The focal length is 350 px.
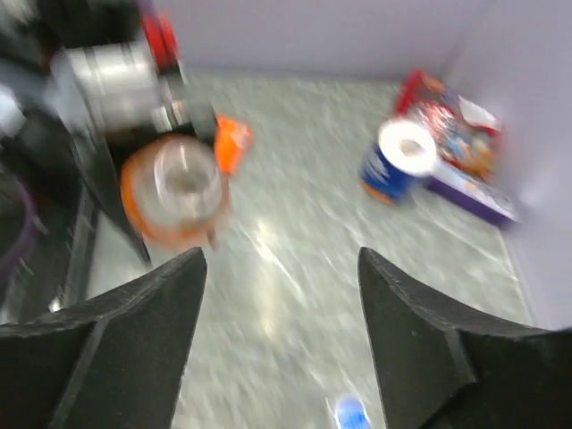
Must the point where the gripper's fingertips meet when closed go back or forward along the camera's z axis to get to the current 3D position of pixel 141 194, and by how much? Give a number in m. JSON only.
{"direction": "forward", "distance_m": 0.045}

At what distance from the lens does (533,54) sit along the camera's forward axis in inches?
23.63

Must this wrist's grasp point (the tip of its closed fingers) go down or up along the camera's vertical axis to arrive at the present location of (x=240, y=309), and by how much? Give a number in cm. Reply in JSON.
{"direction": "down", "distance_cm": 12.7}

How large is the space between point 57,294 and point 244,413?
12.27 inches

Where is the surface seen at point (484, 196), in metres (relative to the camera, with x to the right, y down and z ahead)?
(0.355, -0.030, 0.646)

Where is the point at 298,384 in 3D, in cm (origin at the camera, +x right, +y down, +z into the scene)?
(0.9, 24.4, 49.4)

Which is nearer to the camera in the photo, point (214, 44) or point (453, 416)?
point (453, 416)

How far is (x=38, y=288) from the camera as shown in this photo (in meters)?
0.494

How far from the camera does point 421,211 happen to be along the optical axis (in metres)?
0.656

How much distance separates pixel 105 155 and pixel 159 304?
0.583 feet

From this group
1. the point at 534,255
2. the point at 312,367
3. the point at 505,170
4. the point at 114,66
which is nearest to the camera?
the point at 114,66

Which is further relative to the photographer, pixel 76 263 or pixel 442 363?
pixel 76 263

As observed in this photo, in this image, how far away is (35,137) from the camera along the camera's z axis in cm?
45.6

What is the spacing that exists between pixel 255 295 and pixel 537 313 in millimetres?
484

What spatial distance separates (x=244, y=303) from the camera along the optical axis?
53.2 cm

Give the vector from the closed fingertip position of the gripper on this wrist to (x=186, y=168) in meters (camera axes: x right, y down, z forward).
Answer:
(-0.055, -0.043, 0.048)

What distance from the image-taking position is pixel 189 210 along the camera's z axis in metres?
0.193

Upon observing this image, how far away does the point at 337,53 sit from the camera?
0.743 metres

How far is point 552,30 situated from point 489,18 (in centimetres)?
15.4

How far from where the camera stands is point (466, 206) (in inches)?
25.97

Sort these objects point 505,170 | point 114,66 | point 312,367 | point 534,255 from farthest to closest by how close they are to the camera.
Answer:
point 505,170, point 534,255, point 312,367, point 114,66

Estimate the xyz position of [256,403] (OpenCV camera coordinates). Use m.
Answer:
(-0.050, 0.261, 0.476)

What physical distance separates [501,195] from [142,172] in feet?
2.181

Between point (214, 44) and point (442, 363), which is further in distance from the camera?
point (214, 44)

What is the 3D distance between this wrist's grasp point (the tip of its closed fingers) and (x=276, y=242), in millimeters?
435

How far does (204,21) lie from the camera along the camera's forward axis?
64.9cm

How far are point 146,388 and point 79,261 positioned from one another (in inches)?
20.30
